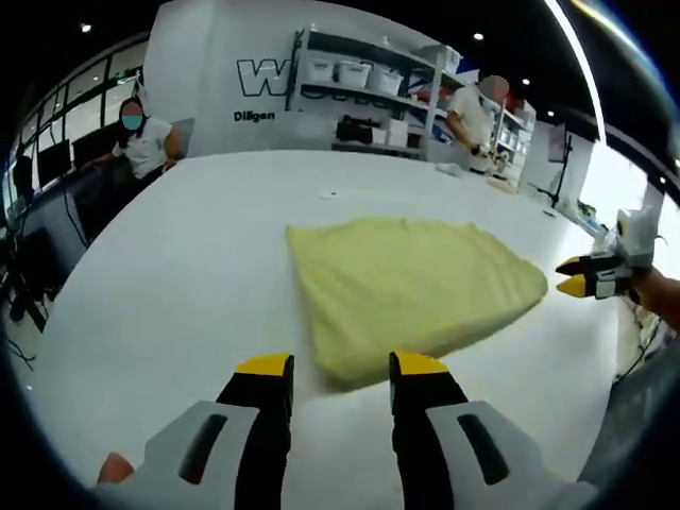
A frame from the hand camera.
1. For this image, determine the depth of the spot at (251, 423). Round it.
About 5 cm from the camera.
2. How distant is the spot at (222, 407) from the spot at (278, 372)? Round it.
Approximately 3 cm.
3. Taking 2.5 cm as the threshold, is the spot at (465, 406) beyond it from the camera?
Yes.
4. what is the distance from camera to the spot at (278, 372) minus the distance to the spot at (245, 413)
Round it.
The spot at (278, 372) is 3 cm farther back.
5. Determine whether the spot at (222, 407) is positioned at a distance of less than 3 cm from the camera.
No.
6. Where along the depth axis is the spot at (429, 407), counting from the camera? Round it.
Its depth is about 6 cm.
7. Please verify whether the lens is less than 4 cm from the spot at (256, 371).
No.
